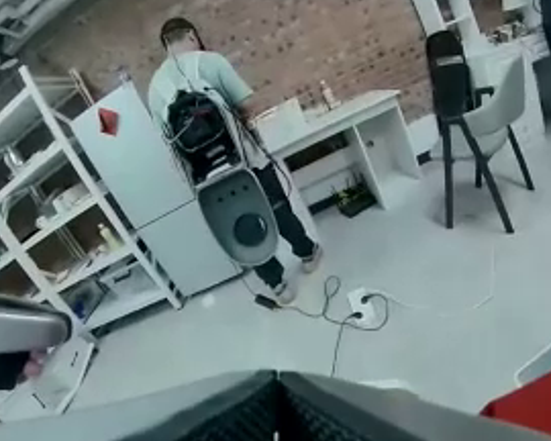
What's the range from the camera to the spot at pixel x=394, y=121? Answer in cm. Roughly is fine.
Approximately 198 centimeters
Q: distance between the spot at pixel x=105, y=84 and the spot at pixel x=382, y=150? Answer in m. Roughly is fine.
Approximately 2.33 meters
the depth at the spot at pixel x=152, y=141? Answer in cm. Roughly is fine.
Approximately 184 centimeters
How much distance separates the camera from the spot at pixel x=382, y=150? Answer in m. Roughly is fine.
Approximately 2.38 meters
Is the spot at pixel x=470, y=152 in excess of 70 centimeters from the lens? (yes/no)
Yes
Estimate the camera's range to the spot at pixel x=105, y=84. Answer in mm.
Approximately 2238 millimeters
